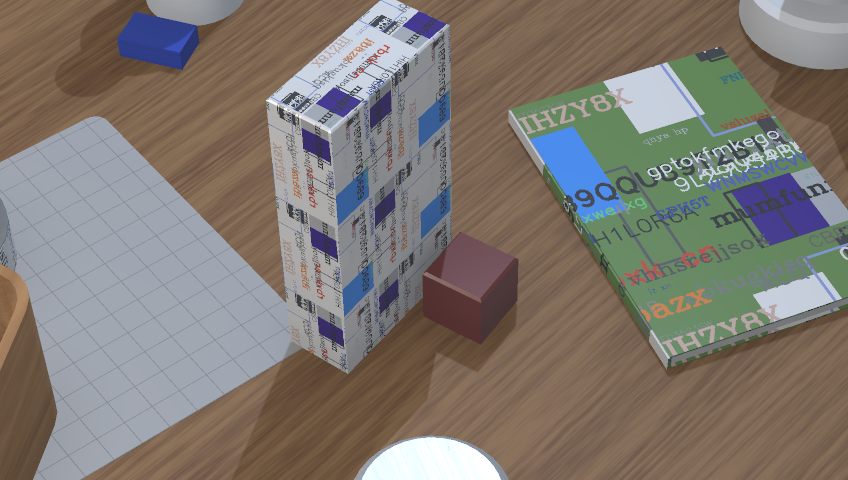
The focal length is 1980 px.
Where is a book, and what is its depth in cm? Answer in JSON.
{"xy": [693, 203], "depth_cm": 104.7}
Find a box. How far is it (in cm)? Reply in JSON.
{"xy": [363, 179], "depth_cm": 90.5}
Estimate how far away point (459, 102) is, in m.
1.12
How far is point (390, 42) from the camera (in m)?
0.90
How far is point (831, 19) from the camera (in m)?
1.11
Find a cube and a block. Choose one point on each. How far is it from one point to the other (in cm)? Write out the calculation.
Cube: at (470, 287), depth ≈ 97.6 cm
Block: at (158, 40), depth ≈ 113.7 cm
Difference across the image ≈ 22.4 cm
Depth difference = 113.7 − 97.6 = 16.1 cm
Straight-line distance = √(difference across the image² + depth difference²) = √(22.4² + 16.1²) = 27.6 cm
